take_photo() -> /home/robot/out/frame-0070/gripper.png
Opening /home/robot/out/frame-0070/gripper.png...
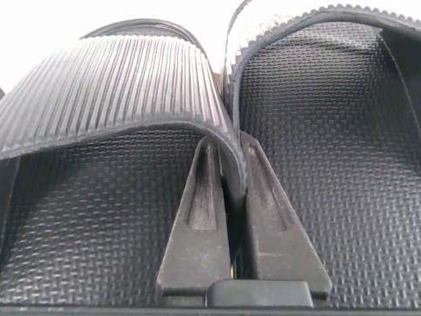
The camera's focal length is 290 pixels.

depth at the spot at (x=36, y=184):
16.1 cm
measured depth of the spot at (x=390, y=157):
16.7 cm
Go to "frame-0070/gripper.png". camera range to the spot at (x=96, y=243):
15.0 cm
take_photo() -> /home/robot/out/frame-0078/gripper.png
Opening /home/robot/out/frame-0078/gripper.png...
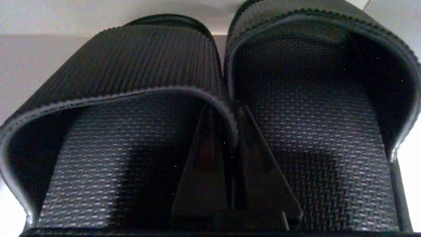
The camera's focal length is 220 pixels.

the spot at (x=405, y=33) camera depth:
24.3 cm
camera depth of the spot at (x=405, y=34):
24.4 cm
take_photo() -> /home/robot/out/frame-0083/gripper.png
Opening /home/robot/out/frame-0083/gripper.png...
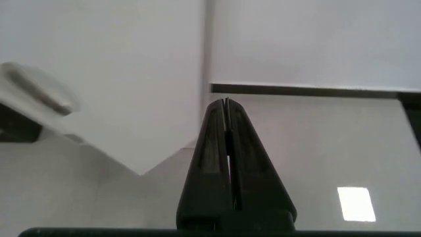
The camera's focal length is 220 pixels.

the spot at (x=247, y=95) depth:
109.2 cm
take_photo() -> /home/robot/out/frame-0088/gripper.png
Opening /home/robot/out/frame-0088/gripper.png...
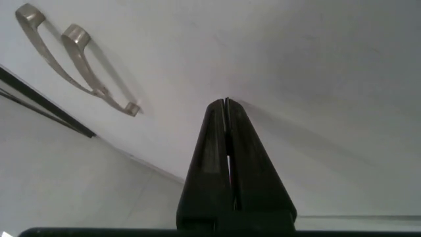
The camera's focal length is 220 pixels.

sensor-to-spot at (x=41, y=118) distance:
102.6 cm
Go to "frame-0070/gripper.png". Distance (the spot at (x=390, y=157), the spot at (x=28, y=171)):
20.7 cm
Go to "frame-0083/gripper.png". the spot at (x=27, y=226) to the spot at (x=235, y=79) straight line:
100.9 cm
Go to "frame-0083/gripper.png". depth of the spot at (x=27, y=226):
83.1 cm
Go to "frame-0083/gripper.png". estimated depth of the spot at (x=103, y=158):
96.6 cm
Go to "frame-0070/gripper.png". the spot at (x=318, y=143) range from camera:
17.1 cm
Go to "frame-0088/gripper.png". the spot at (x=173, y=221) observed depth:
80.0 cm
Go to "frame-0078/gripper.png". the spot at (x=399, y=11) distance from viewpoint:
22.4 cm
